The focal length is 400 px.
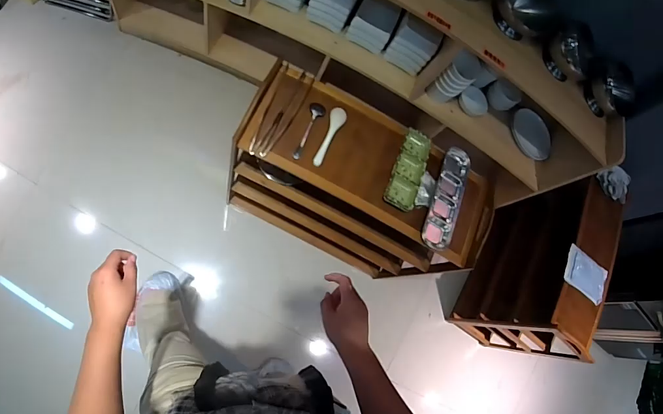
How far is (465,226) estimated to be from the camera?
39.70 inches

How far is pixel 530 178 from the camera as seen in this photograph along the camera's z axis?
144.1 cm

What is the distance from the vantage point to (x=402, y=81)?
1.304 metres

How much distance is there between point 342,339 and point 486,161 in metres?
1.221

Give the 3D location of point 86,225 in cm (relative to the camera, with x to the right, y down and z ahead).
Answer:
(-104.3, 6.6, 148.7)

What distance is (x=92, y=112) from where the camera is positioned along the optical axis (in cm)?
146.5

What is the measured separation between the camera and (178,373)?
601 millimetres

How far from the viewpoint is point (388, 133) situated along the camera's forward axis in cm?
97.0

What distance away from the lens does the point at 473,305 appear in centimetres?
167.0

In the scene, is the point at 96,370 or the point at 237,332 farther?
the point at 237,332

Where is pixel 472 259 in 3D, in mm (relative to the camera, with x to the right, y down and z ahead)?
(378, 129, 1011)

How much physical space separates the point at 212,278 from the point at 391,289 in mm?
781

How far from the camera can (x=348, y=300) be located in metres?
0.592

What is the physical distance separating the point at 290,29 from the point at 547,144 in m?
1.045

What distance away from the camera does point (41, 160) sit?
1.374m

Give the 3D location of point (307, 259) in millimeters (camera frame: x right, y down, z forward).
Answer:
(-106, 234, 1781)

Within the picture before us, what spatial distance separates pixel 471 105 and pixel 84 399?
1.376 meters

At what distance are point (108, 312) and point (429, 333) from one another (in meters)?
1.455

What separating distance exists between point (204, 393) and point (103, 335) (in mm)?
153
